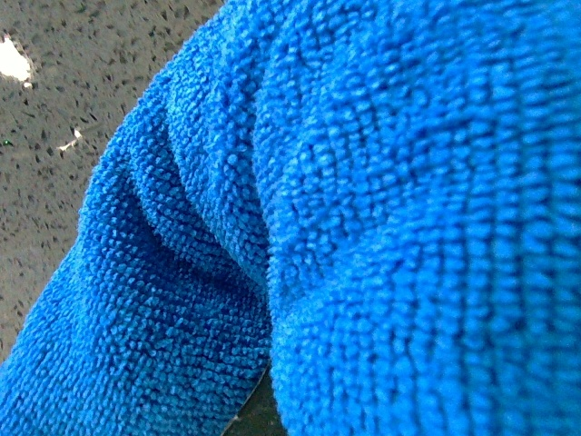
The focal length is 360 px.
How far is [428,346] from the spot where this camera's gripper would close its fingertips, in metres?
0.05

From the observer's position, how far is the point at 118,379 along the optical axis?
0.222 ft

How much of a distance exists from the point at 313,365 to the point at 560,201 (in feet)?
0.14

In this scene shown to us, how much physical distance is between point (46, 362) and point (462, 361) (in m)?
0.08

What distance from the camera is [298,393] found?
0.06m

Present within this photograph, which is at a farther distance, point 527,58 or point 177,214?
point 177,214

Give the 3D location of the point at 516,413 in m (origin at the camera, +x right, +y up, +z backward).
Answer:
(0.029, -0.024, -0.045)

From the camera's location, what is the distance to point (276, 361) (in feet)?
0.21

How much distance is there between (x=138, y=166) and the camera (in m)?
0.07

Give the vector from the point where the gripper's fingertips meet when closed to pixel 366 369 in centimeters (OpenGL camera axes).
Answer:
(0.3, 0.1, 4.7)

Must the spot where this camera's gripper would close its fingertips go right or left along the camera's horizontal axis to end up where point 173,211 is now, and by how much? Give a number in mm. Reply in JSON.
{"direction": "left", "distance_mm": 31}

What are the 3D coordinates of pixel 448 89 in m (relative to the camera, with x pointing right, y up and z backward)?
(0.024, 0.020, -0.055)

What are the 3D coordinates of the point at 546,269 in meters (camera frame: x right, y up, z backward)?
(0.034, -0.006, -0.047)

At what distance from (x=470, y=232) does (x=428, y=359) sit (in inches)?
0.74

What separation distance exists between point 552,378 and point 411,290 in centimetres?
1.9

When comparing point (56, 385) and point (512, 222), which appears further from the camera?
point (56, 385)

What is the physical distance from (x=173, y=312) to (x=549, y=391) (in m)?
0.06

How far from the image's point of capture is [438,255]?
5.2cm

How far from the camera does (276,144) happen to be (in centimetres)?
6.0

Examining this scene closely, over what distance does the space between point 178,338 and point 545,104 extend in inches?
2.85

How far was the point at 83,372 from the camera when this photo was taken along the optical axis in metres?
0.07

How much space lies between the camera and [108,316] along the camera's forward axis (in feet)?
0.23

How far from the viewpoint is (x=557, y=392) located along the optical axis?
0.04 meters
